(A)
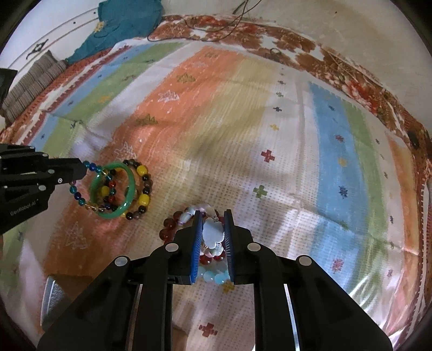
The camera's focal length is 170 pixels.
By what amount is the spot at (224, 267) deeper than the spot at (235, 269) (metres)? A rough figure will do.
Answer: 0.09 metres
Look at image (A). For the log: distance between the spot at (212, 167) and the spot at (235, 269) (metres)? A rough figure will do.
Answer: 0.15 metres
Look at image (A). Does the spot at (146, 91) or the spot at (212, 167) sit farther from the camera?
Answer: The spot at (146, 91)
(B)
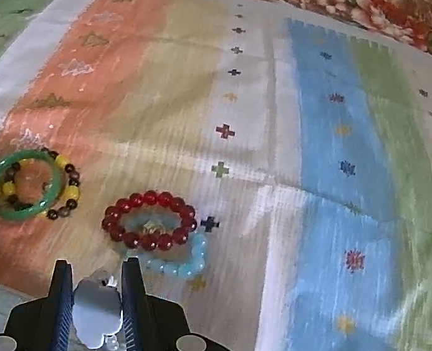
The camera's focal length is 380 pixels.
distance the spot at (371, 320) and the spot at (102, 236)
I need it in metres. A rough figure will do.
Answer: 0.25 metres
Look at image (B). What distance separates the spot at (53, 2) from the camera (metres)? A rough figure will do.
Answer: 0.53 metres
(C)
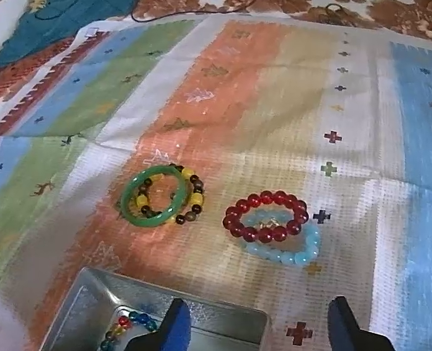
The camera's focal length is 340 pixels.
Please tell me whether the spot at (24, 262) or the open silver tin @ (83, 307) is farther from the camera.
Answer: The spot at (24, 262)
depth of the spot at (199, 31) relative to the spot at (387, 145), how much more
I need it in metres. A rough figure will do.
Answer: 0.28 metres
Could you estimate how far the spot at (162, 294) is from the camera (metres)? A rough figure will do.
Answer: 0.21 metres
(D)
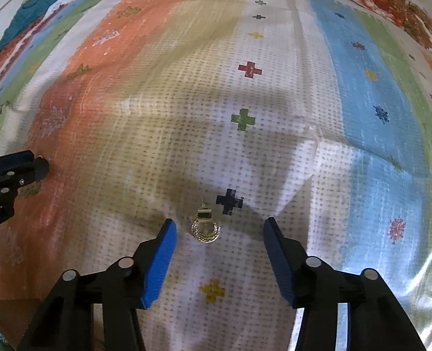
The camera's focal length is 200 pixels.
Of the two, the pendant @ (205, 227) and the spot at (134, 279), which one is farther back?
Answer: The pendant @ (205, 227)
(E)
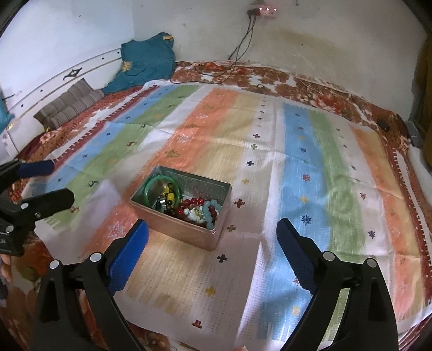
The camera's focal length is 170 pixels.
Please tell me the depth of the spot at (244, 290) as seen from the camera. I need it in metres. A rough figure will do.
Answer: 0.20 metres
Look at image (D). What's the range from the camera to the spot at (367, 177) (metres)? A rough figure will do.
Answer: 0.12 metres
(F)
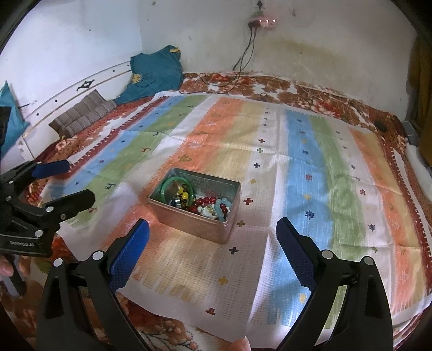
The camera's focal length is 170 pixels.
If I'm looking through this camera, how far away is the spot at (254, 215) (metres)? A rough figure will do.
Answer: 0.31 metres
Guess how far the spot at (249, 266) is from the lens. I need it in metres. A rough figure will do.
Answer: 0.23 metres
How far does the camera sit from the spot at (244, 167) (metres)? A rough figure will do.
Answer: 0.41 metres
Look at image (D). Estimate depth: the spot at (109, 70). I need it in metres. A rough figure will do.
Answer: 0.17 metres
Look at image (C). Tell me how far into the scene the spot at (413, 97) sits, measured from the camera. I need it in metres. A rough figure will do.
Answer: 0.42 metres
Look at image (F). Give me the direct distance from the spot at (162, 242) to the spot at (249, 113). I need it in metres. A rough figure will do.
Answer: 0.57 metres
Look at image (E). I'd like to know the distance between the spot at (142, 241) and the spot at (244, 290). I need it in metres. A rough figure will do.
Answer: 0.17 metres
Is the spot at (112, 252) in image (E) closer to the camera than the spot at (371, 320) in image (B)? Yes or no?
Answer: Yes
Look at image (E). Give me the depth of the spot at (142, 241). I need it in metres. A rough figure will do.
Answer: 0.10 metres
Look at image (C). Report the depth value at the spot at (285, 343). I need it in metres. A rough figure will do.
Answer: 0.23 metres
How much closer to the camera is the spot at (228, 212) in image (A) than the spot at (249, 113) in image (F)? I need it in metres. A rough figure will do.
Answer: 0.51 metres
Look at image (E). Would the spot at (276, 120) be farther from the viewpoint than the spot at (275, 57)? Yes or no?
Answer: No
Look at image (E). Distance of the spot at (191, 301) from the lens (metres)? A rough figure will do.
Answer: 0.19 metres
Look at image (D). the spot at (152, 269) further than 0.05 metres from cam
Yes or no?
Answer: Yes
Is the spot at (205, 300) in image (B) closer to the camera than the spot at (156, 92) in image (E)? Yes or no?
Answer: Yes
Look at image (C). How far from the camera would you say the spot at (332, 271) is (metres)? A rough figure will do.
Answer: 0.26 metres
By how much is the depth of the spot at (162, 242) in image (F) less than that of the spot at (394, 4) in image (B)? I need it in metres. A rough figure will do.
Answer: 0.45 metres
